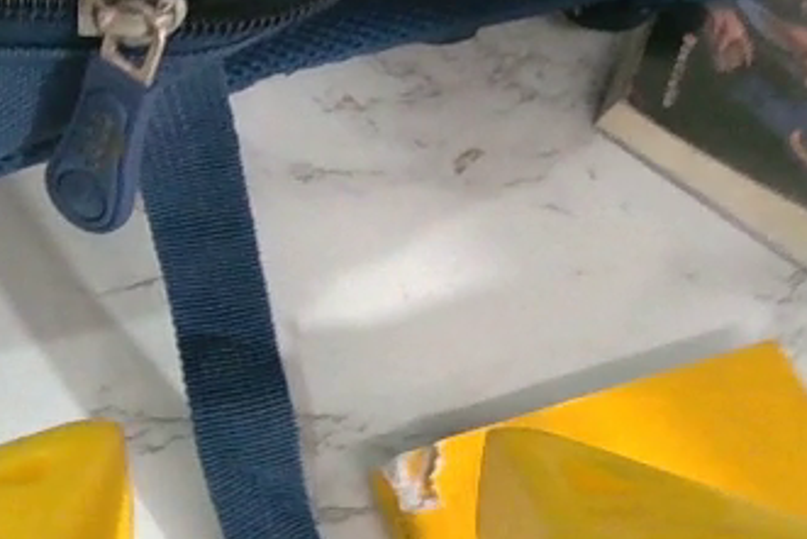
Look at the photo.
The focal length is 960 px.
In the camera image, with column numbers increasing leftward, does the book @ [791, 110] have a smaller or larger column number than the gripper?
smaller

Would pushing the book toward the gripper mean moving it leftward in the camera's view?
yes

